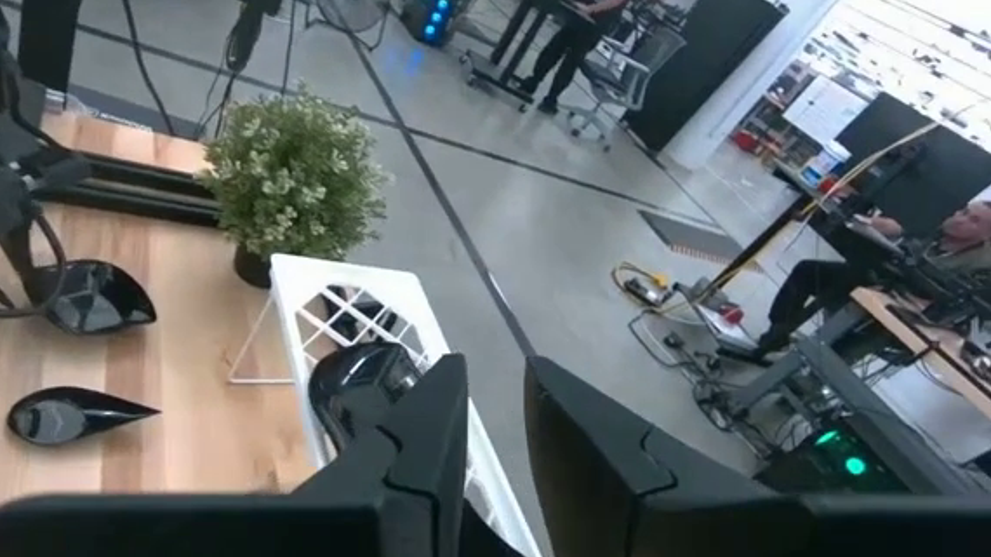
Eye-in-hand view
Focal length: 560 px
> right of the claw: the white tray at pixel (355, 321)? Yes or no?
no
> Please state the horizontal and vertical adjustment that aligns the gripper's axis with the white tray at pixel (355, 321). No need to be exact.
left by 3 inches, then down by 5 inches
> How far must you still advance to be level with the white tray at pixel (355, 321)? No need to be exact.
approx. 13 inches
